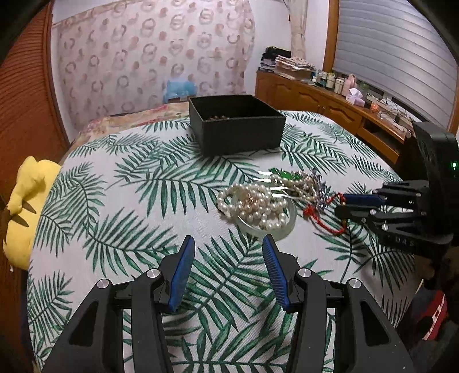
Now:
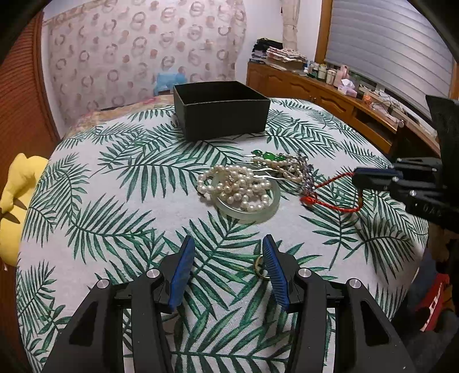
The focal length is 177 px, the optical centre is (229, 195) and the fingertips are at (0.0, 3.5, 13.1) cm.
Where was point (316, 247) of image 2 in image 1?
[329, 263]
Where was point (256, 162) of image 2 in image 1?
[274, 180]
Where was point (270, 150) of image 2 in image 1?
[286, 168]
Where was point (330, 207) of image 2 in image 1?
[342, 224]
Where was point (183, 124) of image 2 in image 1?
[200, 138]
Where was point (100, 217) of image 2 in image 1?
[120, 232]
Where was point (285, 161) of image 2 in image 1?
[301, 181]
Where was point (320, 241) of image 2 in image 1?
[332, 257]
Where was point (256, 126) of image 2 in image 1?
[271, 143]
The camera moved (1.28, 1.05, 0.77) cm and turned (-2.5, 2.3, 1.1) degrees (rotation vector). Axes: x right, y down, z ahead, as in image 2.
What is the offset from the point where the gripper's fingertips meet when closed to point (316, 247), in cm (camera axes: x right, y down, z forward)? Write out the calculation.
Same point in image 1: (329, 263)
Lens distortion: too large to triangulate
Estimated depth ≈ 14.3 cm
Right of the camera ≈ 8.0 cm
Down from the camera ≈ 4.8 cm
From the fingertips = (right, down, depth) − fingertips = (8.0, 4.8, 14.3) − (0.0, 3.5, 13.1) = (8.0, 1.3, 1.2) cm
Would the fingertips close on that exact spot? no
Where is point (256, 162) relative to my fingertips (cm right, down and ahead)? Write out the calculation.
Same point in image 1: (274, 180)
Lens distortion: small
Corrected for the turn = (274, 180) rotated by (2.5, -2.3, -1.1) degrees = (266, 172)
Disparity in x = 266 − 256 = 10 px
Pixels from centre = 266 − 229 = 37 px
Depth = (focal length × move right − pixels from centre × move ahead) ÷ disparity = (177 × 1.28 − 37 × 0.77) ÷ 10 = (226.56 − 28.49) ÷ 10 = 198.07 ÷ 10 = 19.8 cm
Right of the camera ≈ 3.2 cm
Down from the camera ≈ -3.8 cm
From the fingertips = (right, down, depth) − fingertips = (3.2, -3.8, 19.8) − (0.0, 3.5, 13.1) = (3.2, -7.3, 6.7) cm
Would the fingertips close on that exact spot? no
